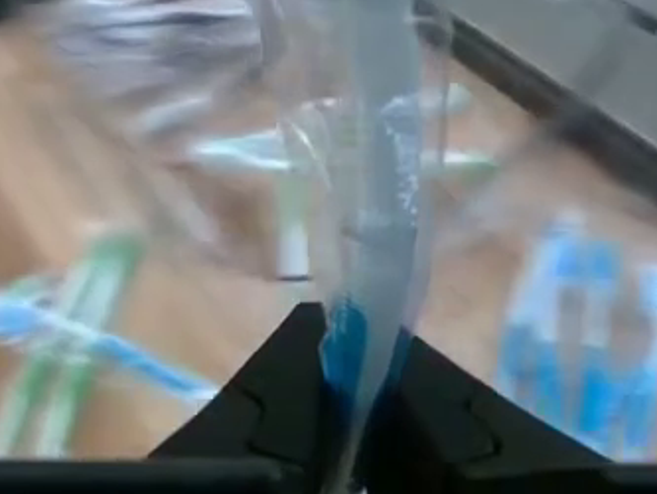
Need depth of point (x=75, y=315) from the camera. [cm] Number only.

35

I'm trying to figure out if point (x=251, y=196) or point (x=105, y=443) is closer to the camera. Which?

point (x=105, y=443)

Quick one: depth of point (x=561, y=127) (cm)? Number only.

43

Distance, point (x=48, y=388) to point (x=105, y=443) (cm)? Number only.

4

Tell me the distance from the viewpoint to point (x=273, y=257). [cm] Number only.

38

point (x=48, y=388) further than 14 centimeters from cam
(yes/no)

yes

